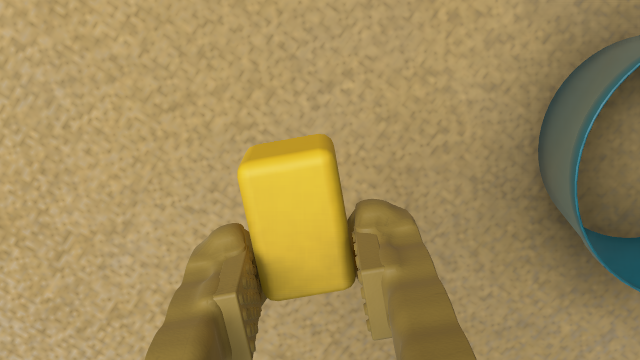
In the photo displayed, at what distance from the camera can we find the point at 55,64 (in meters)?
0.29

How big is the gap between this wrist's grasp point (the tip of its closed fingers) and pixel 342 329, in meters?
0.17

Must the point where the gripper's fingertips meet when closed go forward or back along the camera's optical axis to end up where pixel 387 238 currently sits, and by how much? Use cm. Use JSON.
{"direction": "back", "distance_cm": 2.0}

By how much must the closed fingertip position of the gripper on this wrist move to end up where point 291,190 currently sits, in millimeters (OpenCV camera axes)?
(-4, -19, -19)

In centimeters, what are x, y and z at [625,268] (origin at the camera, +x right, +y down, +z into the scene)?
(14.1, 4.1, 28.0)

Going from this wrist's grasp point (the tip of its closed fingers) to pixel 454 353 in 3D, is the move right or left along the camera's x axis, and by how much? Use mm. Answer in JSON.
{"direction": "right", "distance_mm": 26}

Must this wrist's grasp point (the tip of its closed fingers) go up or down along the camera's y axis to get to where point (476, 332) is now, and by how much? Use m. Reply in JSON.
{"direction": "down", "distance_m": 0.062}

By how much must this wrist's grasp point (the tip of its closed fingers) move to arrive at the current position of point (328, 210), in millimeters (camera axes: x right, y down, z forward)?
(6, -14, -17)

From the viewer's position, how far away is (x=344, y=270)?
16.0cm

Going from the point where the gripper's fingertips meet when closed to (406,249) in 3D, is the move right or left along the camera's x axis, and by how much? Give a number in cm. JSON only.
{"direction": "right", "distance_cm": 2.4}

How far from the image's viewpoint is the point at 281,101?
0.970 ft

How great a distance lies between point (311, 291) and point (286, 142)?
41 mm

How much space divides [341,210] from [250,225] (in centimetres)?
2.4

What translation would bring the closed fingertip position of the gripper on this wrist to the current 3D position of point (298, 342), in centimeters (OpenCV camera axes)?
(-0.8, 6.8, 16.0)

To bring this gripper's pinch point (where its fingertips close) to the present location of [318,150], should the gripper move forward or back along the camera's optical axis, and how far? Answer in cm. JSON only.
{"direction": "back", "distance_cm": 1.9}

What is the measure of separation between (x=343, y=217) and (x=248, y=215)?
0.03m

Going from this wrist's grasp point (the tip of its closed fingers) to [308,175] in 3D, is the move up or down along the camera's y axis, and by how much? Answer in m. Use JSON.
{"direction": "up", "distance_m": 0.023}

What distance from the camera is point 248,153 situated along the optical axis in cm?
16.4

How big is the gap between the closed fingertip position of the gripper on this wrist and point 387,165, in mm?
142

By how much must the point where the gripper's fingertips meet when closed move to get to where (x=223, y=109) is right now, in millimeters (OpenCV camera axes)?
(-44, -56, 124)
